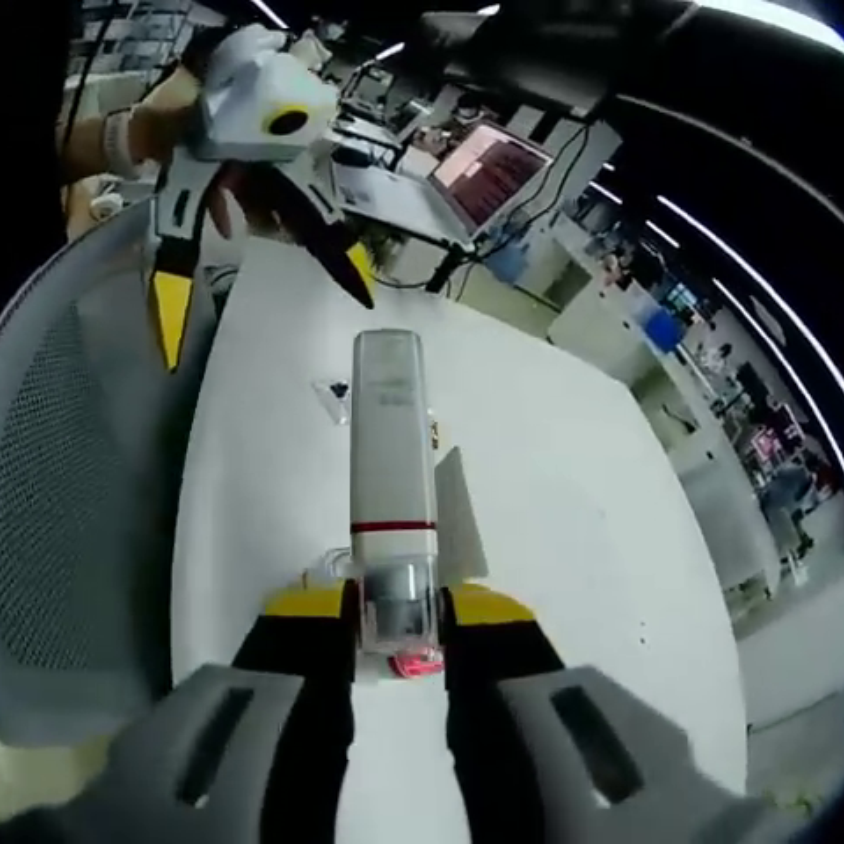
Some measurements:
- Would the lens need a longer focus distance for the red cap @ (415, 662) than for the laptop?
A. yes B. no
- B.
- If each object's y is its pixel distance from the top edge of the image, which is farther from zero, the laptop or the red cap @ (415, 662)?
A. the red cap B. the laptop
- A.
